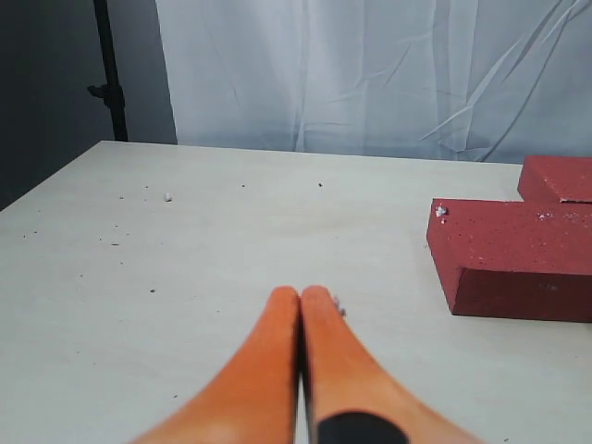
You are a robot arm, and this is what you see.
Prompt: need to line the fingers up with the jutting brick at pixel (518, 255), which way, left or right?
Response: The jutting brick at pixel (518, 255) is positioned to the gripper's right.

Prompt: The jutting brick at pixel (518, 255): how far in front of the fingers, along the direction the hand points?
Response: In the pointing direction, the distance still to close between the jaws and the jutting brick at pixel (518, 255) is 24.5 cm.

